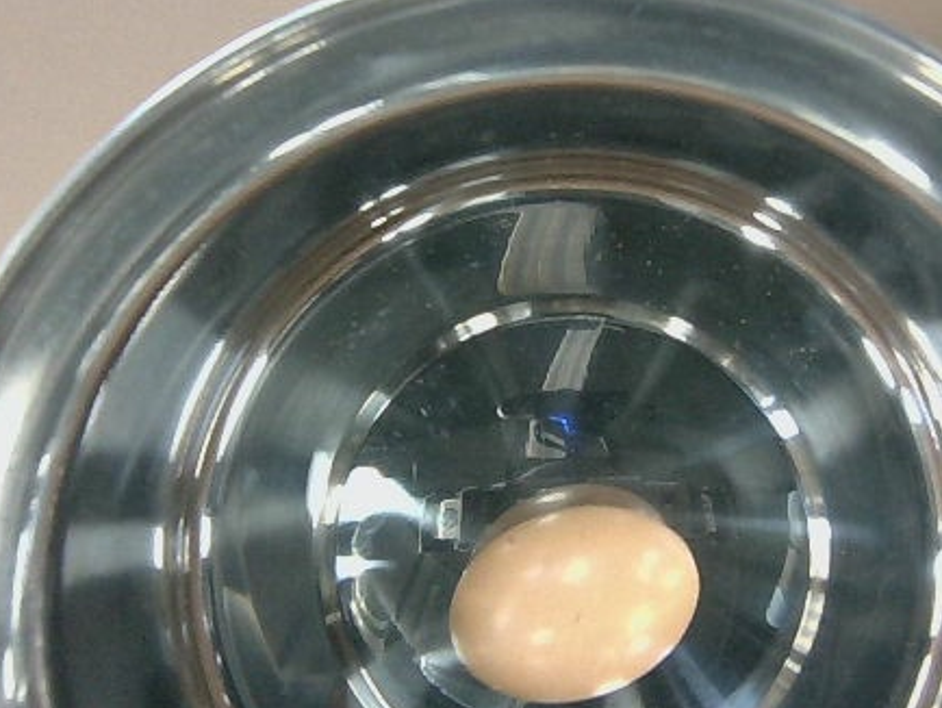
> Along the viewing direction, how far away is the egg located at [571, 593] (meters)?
0.230 meters
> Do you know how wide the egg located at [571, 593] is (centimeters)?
6.1 centimeters
